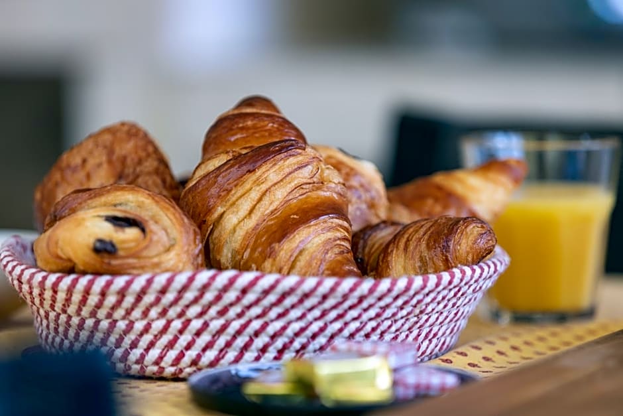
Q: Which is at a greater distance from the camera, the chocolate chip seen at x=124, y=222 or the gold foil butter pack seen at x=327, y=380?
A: The chocolate chip
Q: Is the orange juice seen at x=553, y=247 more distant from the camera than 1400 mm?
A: Nope
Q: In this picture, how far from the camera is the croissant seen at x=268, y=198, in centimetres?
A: Roughly 73.9 cm
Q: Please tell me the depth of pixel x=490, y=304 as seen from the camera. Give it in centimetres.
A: Roughly 102.3 cm
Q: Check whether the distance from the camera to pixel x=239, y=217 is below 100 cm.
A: Yep
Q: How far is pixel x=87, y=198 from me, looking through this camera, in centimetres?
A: Roughly 73.3 cm
